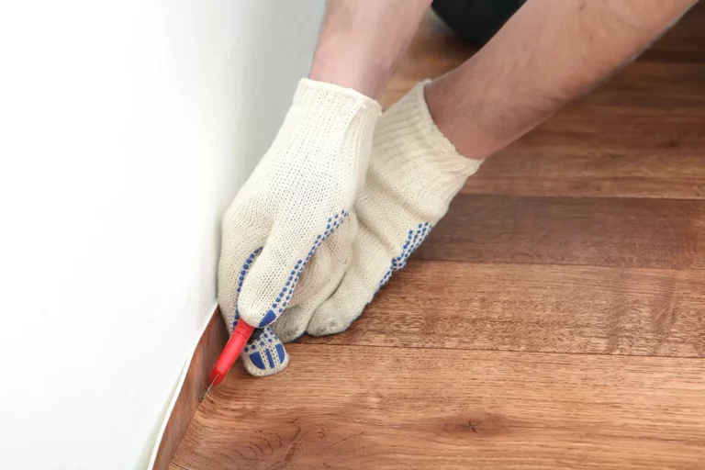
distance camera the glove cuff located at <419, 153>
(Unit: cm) roughly 72 cm
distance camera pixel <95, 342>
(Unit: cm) roughly 52 cm
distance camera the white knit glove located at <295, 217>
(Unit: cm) roughly 63 cm
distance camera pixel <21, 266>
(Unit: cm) roughly 47 cm
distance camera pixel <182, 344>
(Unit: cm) roughly 62 cm
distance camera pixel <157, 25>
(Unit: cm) roughly 55 cm
